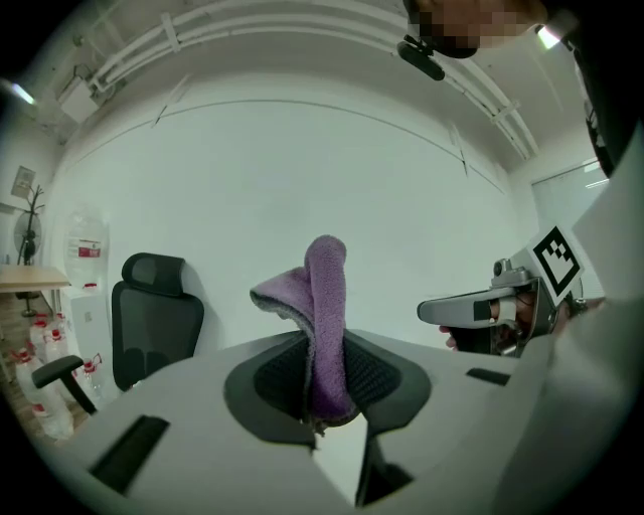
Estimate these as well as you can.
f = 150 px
The surface at 190,251 and the cloth @ 324,323: which of them is farther from the lens? Reply in plain English. The surface at 190,251, it's more distant.
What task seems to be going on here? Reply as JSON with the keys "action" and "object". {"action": "holding up with a gripper", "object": "purple cloth"}
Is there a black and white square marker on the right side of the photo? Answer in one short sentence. Yes, there is a black and white square marker on the right.
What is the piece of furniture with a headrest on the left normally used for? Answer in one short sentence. It is normally used for sitting on, such as when working at a desk.
Which is the more faraway one, the surface at 335,316 or the surface at 258,318? Reply in plain English. The surface at 258,318 is further away.
